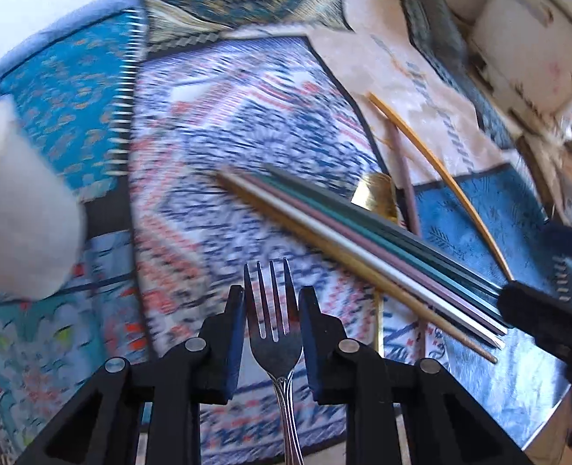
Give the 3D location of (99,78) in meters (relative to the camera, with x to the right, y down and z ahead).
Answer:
(-0.177, -0.148, 0.179)

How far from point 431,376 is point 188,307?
0.118 meters

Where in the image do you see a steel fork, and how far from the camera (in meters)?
(275, 339), 0.119 meters

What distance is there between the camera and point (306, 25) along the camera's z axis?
0.235m

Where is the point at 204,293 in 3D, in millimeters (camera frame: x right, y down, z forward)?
(-43, 32, 136)

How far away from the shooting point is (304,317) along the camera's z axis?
104 mm

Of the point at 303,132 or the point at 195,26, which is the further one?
the point at 195,26

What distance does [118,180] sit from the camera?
0.490 ft

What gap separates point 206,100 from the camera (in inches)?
7.07

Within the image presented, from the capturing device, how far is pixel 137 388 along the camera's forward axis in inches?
2.40

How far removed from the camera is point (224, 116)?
0.177 m

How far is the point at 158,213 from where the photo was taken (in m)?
0.146

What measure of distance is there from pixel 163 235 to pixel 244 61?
6.57 inches

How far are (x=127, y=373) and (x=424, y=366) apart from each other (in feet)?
0.295

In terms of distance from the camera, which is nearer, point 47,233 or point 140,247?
point 47,233

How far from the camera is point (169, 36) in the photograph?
0.684 feet

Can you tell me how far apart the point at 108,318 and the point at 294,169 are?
0.478ft

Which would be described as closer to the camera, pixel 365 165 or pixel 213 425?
pixel 213 425
